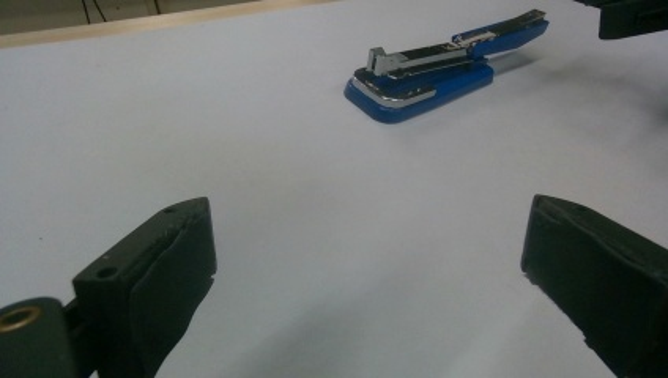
<question>From where this photo was taken, how far away is the point at (382, 254)? Reply in plain English.</question>
<answer>About 16.8 cm.</answer>
<question>Less than 10 cm between the lens and the point at (542, 244)? (Y/N)</question>
<answer>Y.</answer>
<question>Give me the depth of the point at (372, 252). Reply in plain English.</question>
<answer>16.9 cm, roughly.</answer>
<question>From the point at (372, 252), how far is the point at (222, 339)? Reply in plain English.</question>
<answer>~7.7 cm</answer>
<question>Is the point at (281, 199) less than 50 cm away from where the picture was taken? (Y/N)</question>
<answer>Y.</answer>
<question>Say the depth of the point at (222, 339). Reply in plain English.</question>
<answer>Close to 13.5 cm.</answer>
<question>I'm wondering how far the point at (382, 254) is from the point at (621, 237). Reply in plain English.</question>
<answer>Around 10.7 cm, point to point.</answer>
